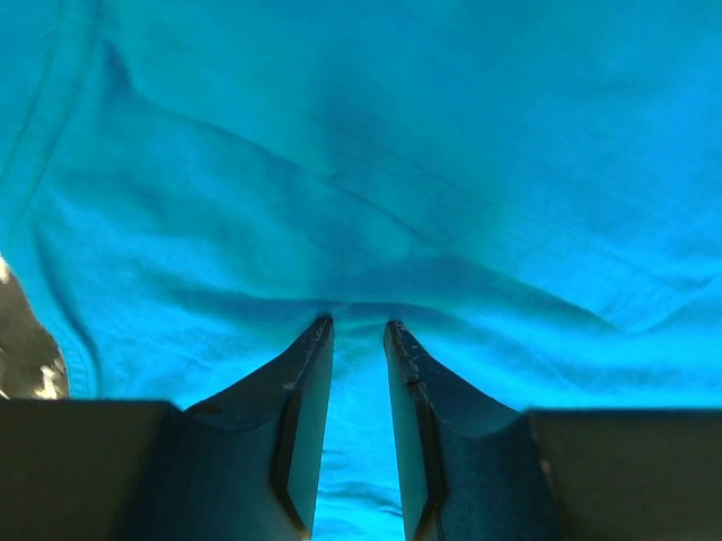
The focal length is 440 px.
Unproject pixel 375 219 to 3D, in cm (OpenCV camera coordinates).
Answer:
(0.3, -1.6, 12.5)

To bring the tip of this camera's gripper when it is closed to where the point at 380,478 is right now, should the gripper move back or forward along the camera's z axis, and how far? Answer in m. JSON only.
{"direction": "forward", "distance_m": 0.045}

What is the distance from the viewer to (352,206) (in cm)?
12.3

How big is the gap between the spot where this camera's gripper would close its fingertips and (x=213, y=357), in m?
0.051

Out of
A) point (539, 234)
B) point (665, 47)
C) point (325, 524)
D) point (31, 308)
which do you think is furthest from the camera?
point (325, 524)

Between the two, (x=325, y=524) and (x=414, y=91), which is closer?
(x=414, y=91)

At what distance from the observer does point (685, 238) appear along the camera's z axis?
123mm

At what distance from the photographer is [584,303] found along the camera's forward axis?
13.4 cm

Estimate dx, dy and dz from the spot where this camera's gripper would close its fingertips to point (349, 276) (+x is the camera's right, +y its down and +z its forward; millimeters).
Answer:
(-2, -19, -15)

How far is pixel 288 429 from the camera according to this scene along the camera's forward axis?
0.071 metres

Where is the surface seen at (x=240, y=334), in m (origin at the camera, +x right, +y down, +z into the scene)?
(-0.040, 0.020, 0.145)

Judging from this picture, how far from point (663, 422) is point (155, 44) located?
0.122 m

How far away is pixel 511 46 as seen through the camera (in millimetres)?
102

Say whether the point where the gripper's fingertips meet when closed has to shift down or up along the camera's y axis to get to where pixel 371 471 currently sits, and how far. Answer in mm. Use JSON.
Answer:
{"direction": "down", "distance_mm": 67}

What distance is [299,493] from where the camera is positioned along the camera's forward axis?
8.3cm

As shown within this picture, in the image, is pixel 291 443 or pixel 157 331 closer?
pixel 291 443

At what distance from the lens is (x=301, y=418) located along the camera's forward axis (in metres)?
0.083

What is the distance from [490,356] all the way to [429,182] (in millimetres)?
66

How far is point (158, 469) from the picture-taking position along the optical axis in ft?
0.109

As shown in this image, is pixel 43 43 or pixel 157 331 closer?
pixel 43 43

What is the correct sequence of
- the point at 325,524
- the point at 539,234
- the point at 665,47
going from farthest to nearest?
the point at 325,524 > the point at 539,234 > the point at 665,47

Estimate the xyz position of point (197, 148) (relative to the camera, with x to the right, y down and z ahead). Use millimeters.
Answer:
(-44, -34, 117)

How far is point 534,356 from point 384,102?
9.7 cm

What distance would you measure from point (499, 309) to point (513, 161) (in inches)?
1.82

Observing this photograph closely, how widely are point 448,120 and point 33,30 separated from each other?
0.102 m

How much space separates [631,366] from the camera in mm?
151

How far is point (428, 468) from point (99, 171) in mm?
114
